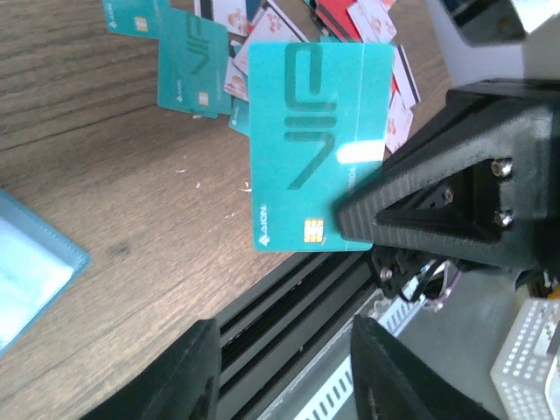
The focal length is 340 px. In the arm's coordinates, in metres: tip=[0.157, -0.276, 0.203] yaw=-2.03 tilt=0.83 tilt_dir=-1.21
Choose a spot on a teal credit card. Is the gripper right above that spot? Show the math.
Teal credit card: at (319, 102)
Going straight down, the gripper lands at: (126, 289)
Offset right in the image ≈ 0.025 m
Offset up in the image ≈ 0.080 m
Image right, in the arm's axes = (cos(yaw), sin(yaw)) = (cos(-2.03), sin(-2.03)) = (-0.443, -0.896)
Image up, in the arm's axes = (-sin(yaw), cos(yaw)) = (0.896, -0.443)
Move = offset right × image right + offset up × image up = 0.025 × (-0.443, -0.896) + 0.080 × (0.896, -0.443) = (0.061, -0.058) m
Target = tip + move = (0.157, -0.276) + (0.061, -0.058) = (0.218, -0.334) m
Distance to move = √(0.061² + (-0.058)²) = 0.084 m
Lined up (within 0.02 m)? 0.084 ≥ 0.02, so no
